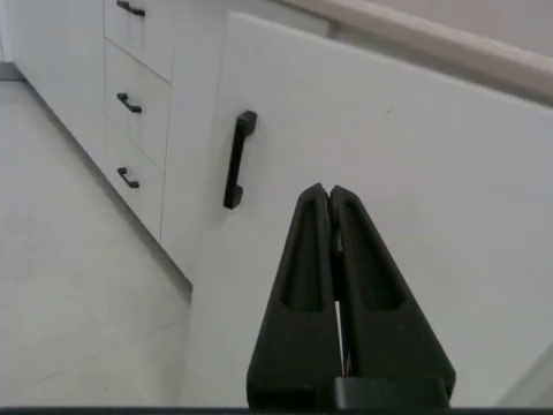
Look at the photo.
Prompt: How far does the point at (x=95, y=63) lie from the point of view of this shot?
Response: Approximately 1146 millimeters.

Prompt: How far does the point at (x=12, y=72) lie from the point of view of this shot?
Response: Approximately 2007 millimeters.

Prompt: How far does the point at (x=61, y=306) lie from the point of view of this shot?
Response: Approximately 937 millimeters.

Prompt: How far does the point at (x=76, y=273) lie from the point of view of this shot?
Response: Approximately 1023 millimeters.

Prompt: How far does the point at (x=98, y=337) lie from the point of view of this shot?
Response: Approximately 880 millimeters.

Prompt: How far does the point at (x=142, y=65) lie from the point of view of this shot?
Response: Approximately 889 millimeters.

